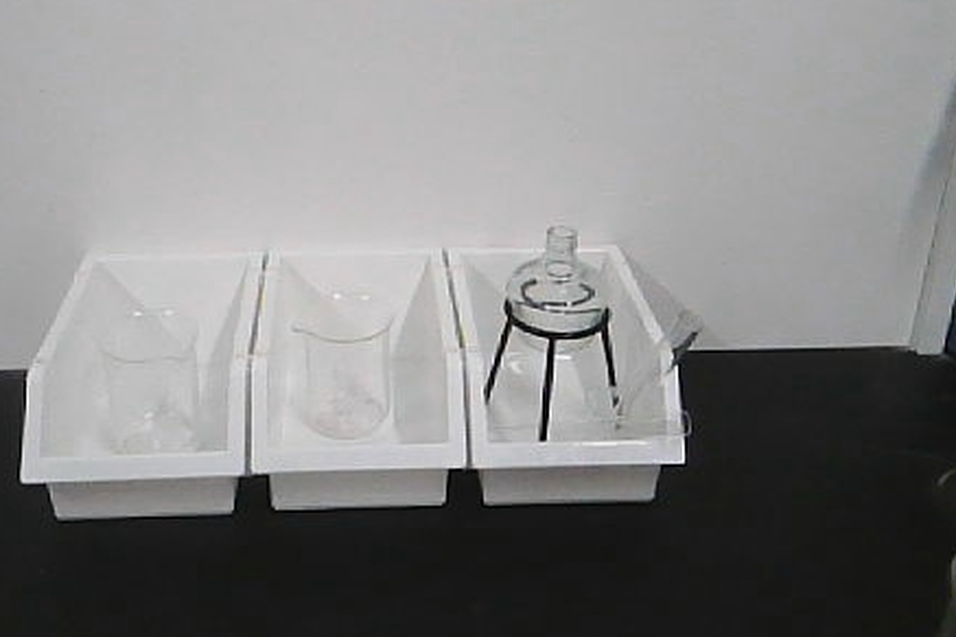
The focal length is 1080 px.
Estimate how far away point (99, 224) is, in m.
0.926
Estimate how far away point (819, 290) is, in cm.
100.1
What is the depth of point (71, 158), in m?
0.902
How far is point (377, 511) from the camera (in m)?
0.801
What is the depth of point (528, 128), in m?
0.914
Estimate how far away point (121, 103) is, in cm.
88.3
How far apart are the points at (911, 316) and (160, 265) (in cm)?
69.4
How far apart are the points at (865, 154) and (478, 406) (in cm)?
43.8
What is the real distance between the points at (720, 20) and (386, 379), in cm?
41.2
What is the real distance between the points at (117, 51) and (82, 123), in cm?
7.1
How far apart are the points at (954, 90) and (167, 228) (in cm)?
68.7
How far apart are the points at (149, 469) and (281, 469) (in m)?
0.092
